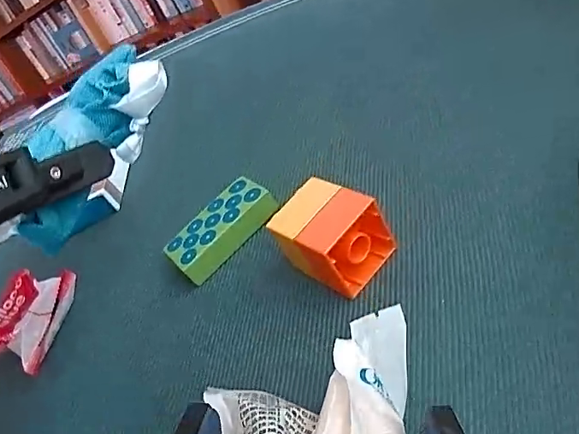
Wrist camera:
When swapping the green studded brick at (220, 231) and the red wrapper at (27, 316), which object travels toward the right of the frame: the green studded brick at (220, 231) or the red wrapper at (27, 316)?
the red wrapper
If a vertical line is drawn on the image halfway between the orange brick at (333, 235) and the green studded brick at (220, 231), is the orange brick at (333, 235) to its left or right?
right
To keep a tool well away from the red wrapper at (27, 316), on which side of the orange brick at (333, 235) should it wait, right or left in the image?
right
